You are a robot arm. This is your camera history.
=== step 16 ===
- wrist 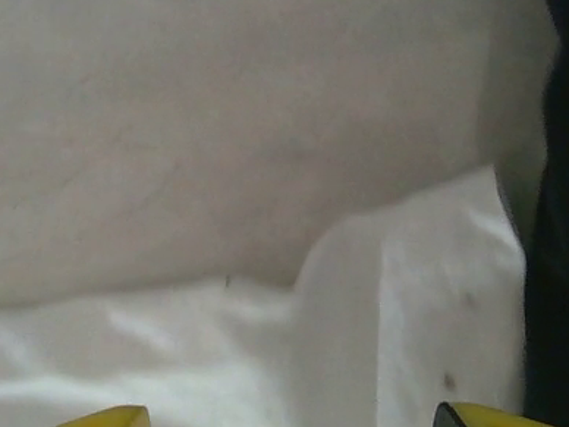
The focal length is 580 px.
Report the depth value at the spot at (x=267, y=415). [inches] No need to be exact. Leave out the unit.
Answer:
6
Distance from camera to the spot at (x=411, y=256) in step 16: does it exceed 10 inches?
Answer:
No
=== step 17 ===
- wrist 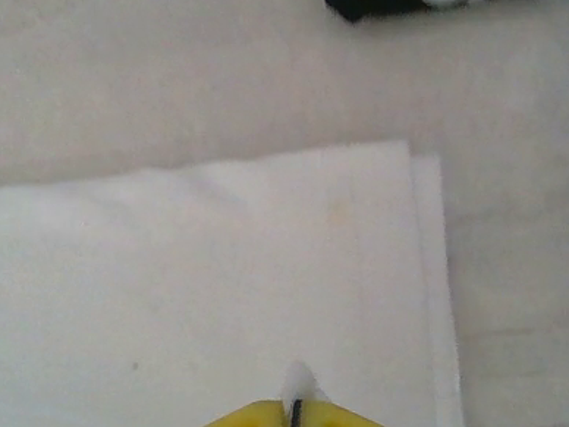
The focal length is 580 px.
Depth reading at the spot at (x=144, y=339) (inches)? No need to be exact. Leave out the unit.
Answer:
6
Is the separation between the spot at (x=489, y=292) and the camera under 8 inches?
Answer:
Yes
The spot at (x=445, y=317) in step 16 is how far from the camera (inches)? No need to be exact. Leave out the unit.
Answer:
5
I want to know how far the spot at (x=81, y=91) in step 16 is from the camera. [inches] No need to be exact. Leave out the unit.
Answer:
6
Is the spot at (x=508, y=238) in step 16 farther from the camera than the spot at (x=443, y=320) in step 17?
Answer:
No
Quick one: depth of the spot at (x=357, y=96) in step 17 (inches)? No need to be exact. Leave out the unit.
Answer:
6
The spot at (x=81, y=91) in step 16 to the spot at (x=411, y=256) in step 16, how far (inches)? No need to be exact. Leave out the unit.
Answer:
3
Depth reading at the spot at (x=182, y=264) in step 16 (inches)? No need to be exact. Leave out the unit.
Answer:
6
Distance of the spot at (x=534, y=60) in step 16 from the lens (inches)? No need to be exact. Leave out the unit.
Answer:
5
